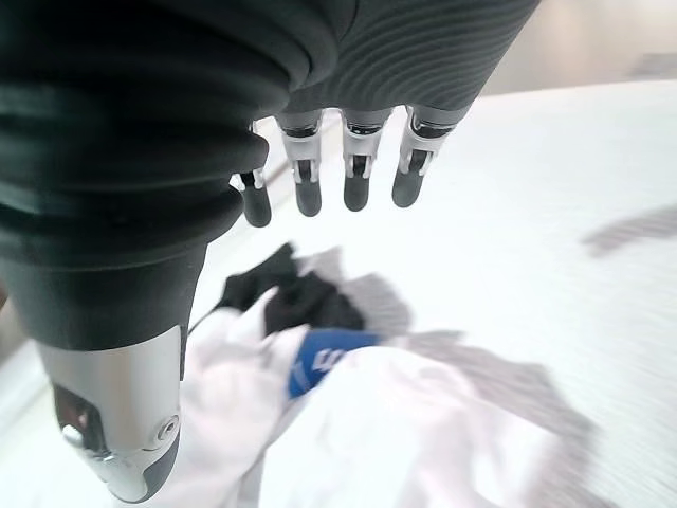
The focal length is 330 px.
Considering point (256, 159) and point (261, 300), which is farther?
point (261, 300)

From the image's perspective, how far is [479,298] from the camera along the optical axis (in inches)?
9.84

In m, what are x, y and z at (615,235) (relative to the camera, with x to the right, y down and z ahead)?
(0.204, -0.024, 0.231)

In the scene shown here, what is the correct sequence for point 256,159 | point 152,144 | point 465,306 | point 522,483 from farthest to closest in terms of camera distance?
point 465,306, point 522,483, point 256,159, point 152,144

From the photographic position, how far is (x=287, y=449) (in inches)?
8.40

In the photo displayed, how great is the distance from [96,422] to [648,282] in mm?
281

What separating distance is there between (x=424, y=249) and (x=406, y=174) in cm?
17.8

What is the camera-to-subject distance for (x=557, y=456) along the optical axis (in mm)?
174

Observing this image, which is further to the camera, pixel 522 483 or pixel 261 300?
pixel 261 300

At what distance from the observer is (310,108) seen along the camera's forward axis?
0.101 metres

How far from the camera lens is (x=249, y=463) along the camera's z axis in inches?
8.61

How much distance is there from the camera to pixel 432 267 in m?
0.296

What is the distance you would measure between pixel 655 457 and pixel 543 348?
0.070 metres

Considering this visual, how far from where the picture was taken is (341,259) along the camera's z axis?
15.08 inches

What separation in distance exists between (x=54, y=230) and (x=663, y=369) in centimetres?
26.0

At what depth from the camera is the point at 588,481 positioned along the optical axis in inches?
6.45

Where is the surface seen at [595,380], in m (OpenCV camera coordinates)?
(0.152, 0.061, 0.185)

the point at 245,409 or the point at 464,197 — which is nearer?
the point at 245,409

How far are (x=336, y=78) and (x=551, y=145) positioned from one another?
34.5cm

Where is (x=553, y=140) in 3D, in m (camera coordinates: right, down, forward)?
(0.236, -0.133, 0.339)

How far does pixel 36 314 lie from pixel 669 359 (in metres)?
0.265

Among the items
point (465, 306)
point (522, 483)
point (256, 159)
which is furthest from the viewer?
point (465, 306)

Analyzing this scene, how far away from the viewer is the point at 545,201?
0.928 ft
